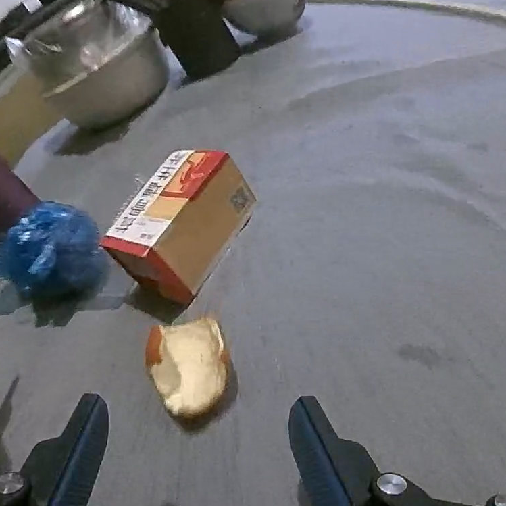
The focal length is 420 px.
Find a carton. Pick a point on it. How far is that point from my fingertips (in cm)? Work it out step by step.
Where the fingertips would meet: at (195, 407), depth ≈ 12.9 cm
Carton: at (187, 223), depth ≈ 22.1 cm
Ahead = object depth − fingertip depth = 22.1 − 12.9 = 9.2 cm
Right of the fingertips ≈ -0.4 cm
Down from the fingertips ≈ -7.4 cm
Straight-line distance = √(ahead² + right² + down²) = √(9.2² + (-0.4)² + (-7.4)²) = 11.8 cm
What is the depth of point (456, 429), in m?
0.129
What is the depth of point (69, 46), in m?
0.397
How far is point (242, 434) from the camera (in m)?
0.175
